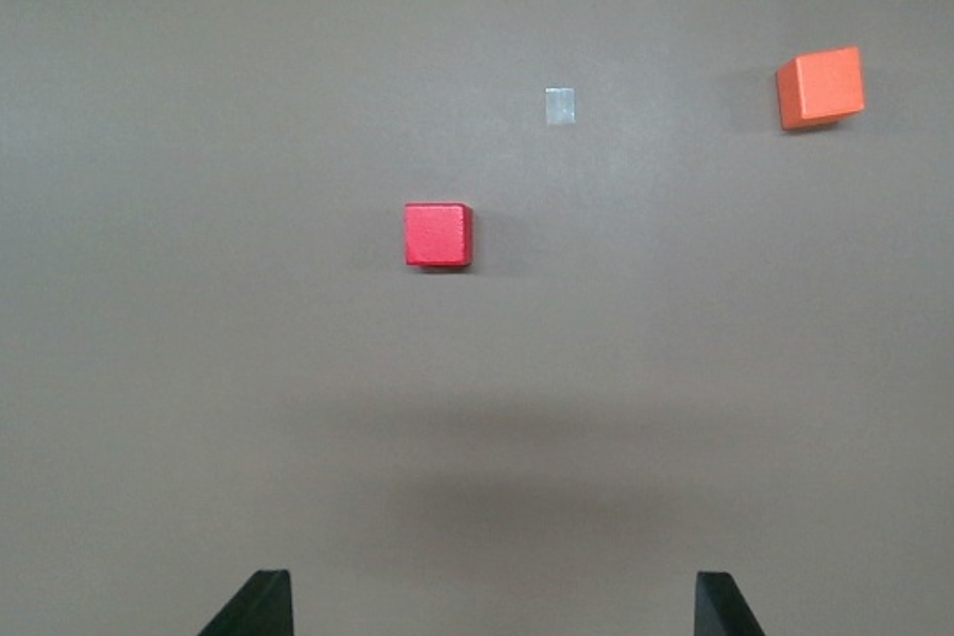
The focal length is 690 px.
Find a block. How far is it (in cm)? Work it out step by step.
Position in the image: (818, 83)
Edge pixels: (779, 94), (862, 81)
Size in the image = √((862 - 779)² + (94 - 81)²) = 84 px
Actual size ≈ 6.3 cm
Depth = focal length × actual size / size in the image = 690 × 6.3 / 84 = 51.8 cm
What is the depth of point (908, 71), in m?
0.57
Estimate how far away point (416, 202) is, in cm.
59.5
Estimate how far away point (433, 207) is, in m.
0.55
